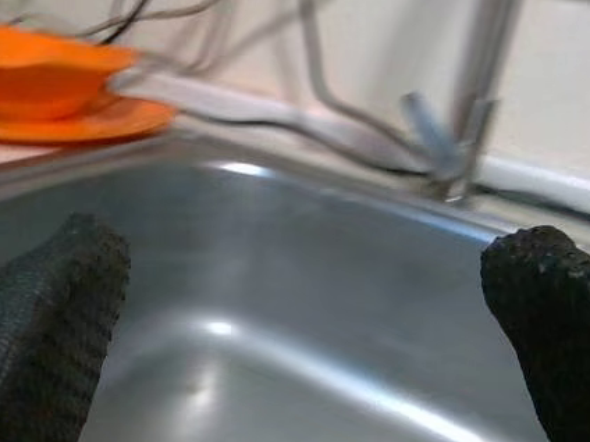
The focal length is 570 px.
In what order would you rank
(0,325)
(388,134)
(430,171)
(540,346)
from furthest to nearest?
(388,134)
(430,171)
(540,346)
(0,325)

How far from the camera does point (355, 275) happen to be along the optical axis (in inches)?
18.27

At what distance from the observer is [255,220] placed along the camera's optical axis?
1.567 ft

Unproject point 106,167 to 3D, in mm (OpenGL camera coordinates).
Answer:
(-142, 41, -415)

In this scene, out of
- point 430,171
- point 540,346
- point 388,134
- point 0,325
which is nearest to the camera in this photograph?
point 0,325

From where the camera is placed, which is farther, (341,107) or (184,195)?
(341,107)

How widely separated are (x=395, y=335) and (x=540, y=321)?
0.389 meters

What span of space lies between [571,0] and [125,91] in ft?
1.477

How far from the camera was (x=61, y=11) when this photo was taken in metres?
0.652

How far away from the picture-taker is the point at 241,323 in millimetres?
502

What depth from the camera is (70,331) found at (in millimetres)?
73

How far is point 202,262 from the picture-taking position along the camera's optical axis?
19.24 inches

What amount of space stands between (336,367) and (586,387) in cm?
42.2

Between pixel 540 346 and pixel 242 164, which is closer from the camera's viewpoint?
pixel 540 346

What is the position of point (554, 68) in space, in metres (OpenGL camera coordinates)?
(0.213, 0.125, -0.460)

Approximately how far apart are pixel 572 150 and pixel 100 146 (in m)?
0.388

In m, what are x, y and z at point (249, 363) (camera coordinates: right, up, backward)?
(-0.040, -0.124, -0.491)

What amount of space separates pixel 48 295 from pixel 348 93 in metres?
0.494

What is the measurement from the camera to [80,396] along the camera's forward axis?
0.256ft

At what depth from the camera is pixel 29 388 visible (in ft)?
0.207

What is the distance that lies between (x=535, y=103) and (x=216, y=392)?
0.361 meters

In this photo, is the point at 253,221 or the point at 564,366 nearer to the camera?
the point at 564,366

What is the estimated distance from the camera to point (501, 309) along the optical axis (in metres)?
0.096
